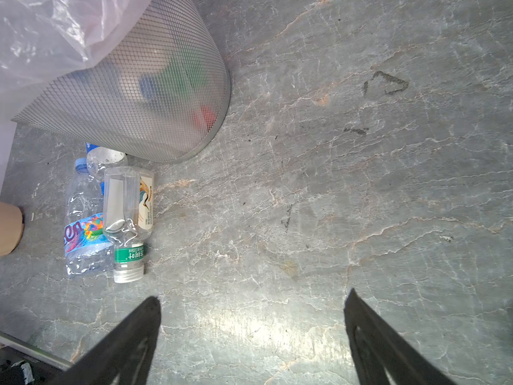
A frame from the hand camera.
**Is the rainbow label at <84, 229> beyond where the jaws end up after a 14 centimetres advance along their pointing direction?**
Yep

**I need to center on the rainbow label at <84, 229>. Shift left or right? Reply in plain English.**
That's left.

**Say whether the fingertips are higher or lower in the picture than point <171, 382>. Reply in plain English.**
In the picture, the fingertips appear higher than point <171, 382>.

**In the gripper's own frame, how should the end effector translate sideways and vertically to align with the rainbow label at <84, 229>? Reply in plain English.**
Move 27.1 centimetres to the left and 13.2 centimetres down.

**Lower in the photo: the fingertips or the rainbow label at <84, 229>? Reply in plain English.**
In the photo, the fingertips appear lower than the rainbow label at <84, 229>.

